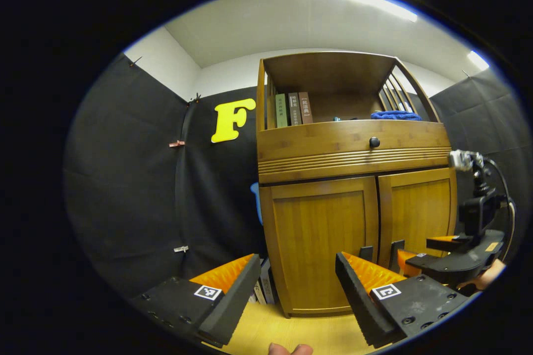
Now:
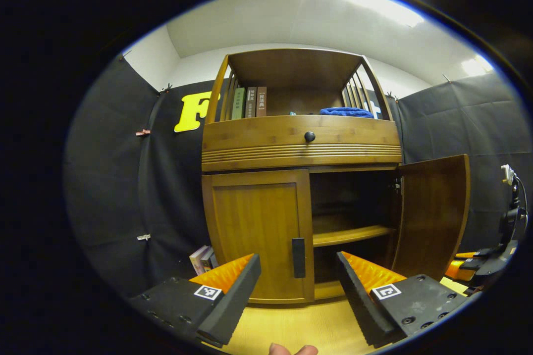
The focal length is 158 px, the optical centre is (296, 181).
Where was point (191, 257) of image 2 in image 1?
hidden
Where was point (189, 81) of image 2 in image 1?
[219, 91]
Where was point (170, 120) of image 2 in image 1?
[205, 130]
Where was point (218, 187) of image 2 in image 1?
[279, 199]
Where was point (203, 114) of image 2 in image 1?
[241, 123]
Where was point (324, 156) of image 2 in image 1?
[388, 161]
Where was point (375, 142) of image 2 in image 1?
[431, 145]
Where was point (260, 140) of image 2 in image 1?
[323, 147]
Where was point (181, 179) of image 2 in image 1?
[223, 190]
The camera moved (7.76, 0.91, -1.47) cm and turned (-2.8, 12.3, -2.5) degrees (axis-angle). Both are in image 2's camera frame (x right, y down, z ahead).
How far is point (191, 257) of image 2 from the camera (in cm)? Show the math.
Match in image 1: hidden, so can't triangulate
Depth ≈ 45.9 cm
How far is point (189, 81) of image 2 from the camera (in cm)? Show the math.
Match in image 1: (219, 91)
Lens distortion: too large to triangulate
Depth ≈ 75.7 cm
